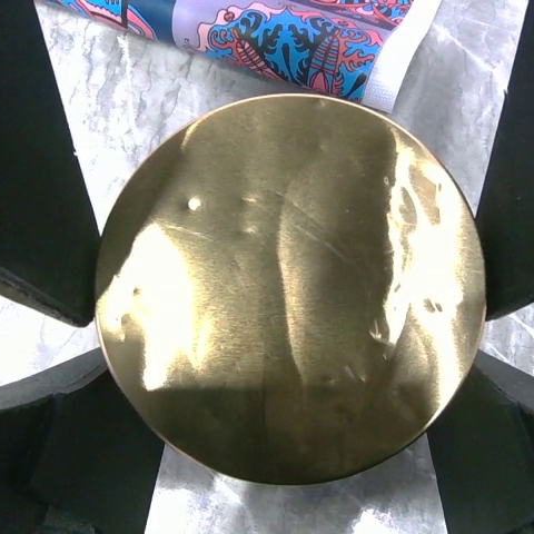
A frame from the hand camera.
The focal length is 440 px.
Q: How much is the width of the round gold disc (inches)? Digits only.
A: 3.1
